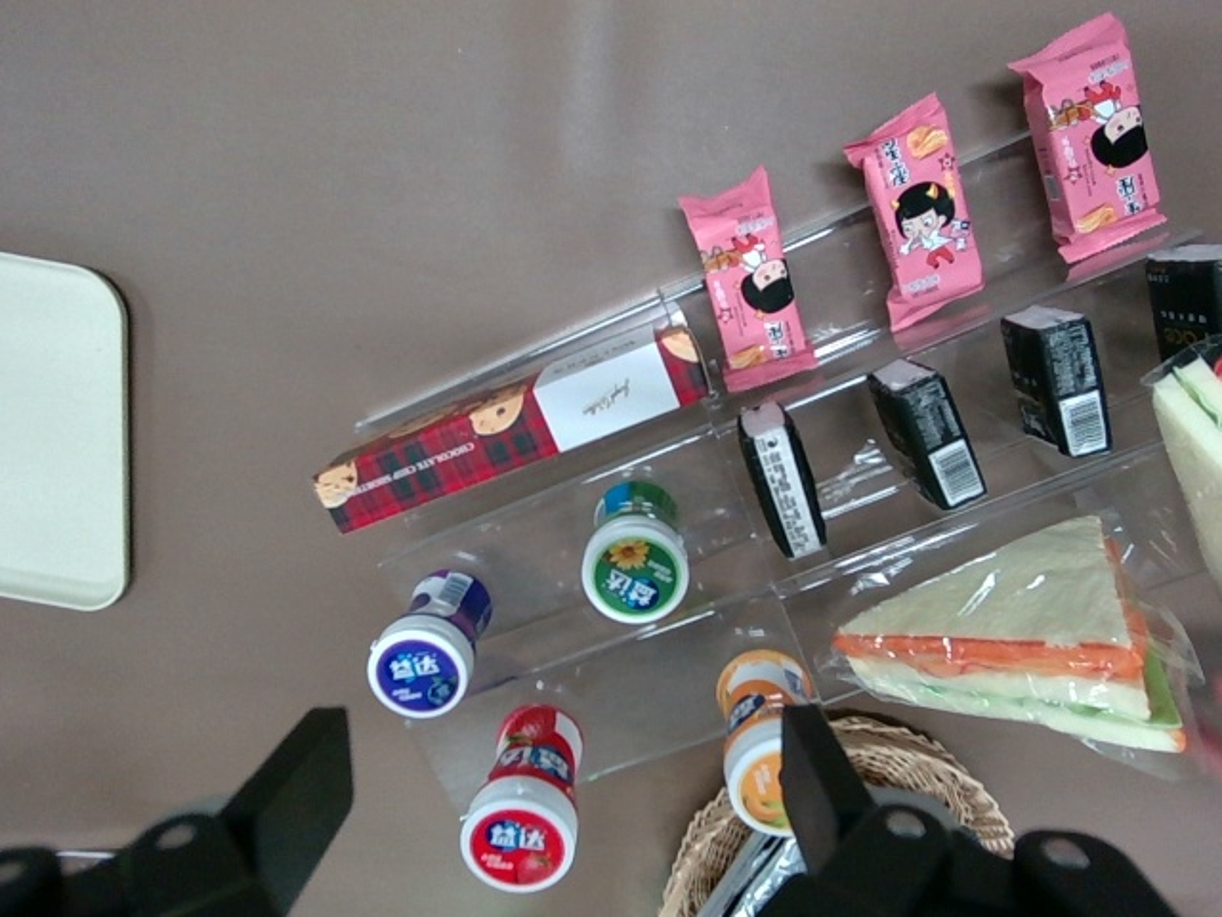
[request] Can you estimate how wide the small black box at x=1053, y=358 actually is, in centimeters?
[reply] 4.2
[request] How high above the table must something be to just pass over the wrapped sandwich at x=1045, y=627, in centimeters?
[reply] 25.9
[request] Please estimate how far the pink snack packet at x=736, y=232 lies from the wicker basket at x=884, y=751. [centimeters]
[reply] 38.0
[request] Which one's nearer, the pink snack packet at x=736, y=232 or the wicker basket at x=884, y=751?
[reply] pink snack packet
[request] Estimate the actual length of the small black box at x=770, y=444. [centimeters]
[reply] 8.3
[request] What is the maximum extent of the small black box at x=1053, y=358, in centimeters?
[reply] 8.0
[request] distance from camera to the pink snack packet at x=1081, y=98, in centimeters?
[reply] 40.4
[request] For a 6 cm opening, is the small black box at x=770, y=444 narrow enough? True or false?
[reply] true
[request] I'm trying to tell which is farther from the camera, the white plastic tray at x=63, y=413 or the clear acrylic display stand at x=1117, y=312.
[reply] white plastic tray
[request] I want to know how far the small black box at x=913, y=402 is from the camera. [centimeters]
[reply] 37.3
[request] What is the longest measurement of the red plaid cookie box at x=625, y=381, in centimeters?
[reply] 23.8
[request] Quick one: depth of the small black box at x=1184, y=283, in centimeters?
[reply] 37.7
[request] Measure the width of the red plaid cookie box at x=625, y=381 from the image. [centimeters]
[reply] 4.7
